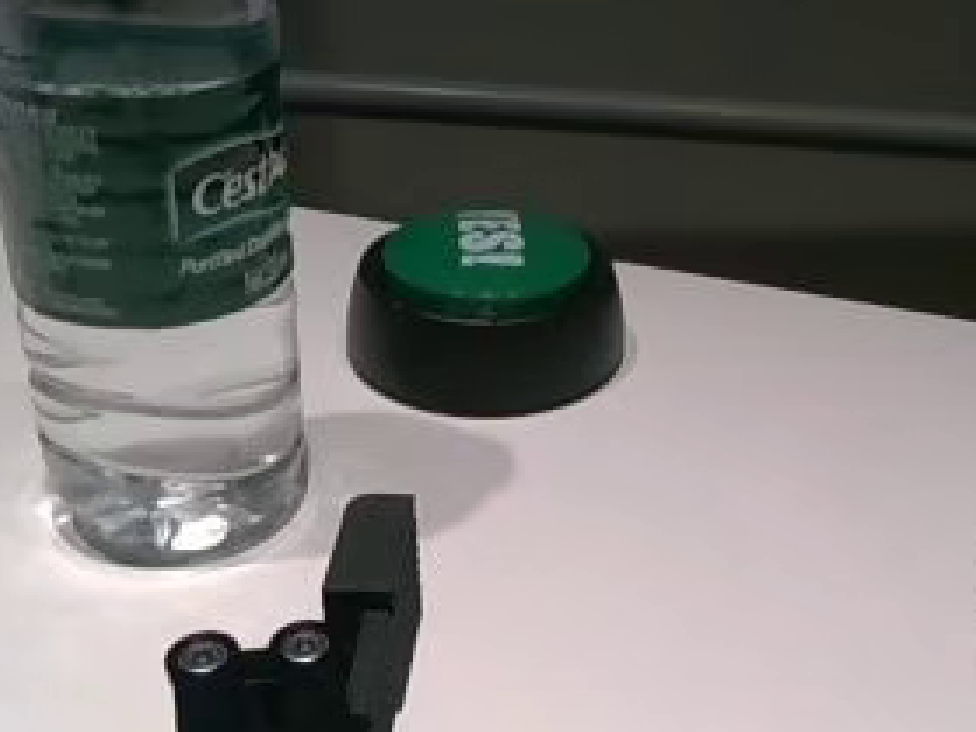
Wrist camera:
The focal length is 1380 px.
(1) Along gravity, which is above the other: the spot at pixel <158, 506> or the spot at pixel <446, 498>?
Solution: The spot at pixel <158, 506>
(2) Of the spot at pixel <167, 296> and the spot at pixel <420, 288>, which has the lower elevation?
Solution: The spot at pixel <420, 288>
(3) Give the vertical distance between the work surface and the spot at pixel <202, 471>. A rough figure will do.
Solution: 3 cm
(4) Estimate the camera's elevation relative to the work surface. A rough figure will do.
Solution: 21 cm
